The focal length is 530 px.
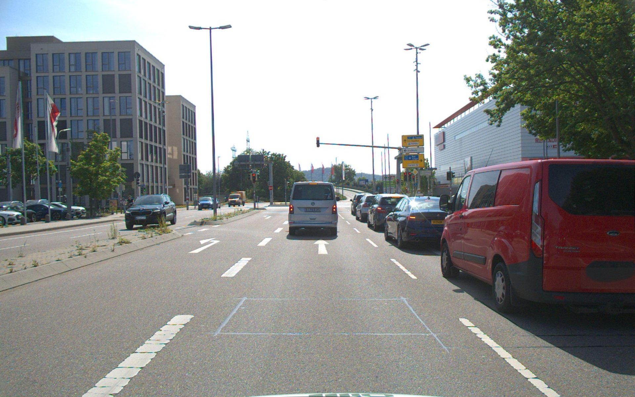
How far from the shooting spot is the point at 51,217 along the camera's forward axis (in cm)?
3560

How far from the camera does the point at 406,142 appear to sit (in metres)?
48.2

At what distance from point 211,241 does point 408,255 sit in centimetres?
683

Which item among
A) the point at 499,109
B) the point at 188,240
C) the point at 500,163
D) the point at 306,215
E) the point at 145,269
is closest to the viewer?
the point at 500,163

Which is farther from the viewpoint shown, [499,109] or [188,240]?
[499,109]

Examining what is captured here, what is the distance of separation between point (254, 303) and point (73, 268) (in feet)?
16.3

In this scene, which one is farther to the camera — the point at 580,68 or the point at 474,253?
the point at 580,68

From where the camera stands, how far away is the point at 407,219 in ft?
49.2

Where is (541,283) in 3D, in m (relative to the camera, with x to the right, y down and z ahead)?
(2.68, 1.03, 6.55)

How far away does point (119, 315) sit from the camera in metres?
6.70

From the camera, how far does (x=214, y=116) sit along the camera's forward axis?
29.6 meters

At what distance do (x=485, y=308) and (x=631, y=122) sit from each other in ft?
69.6

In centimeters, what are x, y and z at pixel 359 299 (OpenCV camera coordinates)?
(54, 146, 781)

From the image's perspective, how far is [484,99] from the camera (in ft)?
91.9

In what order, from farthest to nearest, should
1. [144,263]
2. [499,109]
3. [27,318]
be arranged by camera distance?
[499,109] → [144,263] → [27,318]

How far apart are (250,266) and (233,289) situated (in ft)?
8.93

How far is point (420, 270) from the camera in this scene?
35.3 ft

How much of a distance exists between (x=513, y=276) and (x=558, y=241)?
69 cm

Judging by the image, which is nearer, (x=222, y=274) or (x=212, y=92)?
(x=222, y=274)

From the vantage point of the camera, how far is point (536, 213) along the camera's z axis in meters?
6.58

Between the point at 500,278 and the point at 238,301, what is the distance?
143 inches

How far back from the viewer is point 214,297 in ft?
25.9

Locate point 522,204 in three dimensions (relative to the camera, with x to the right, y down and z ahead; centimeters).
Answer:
(252, 11, 674)
